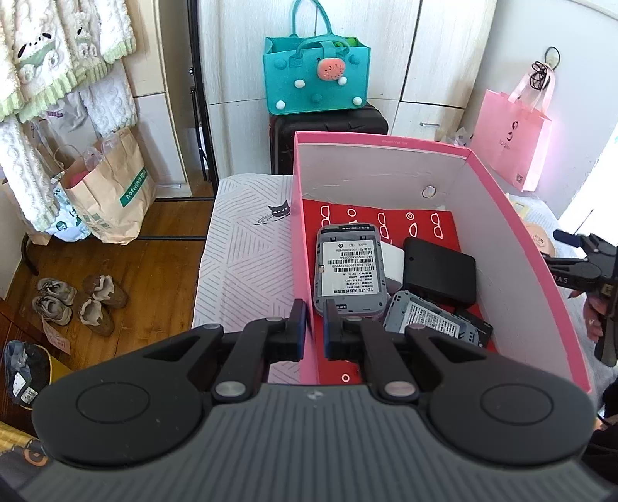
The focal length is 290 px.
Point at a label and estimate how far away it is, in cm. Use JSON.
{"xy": [348, 262], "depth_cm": 25.2}
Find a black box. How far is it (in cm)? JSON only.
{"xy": [438, 274], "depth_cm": 27.0}
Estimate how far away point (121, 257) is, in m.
1.036
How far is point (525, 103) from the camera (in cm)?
68.1
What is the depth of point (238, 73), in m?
0.794
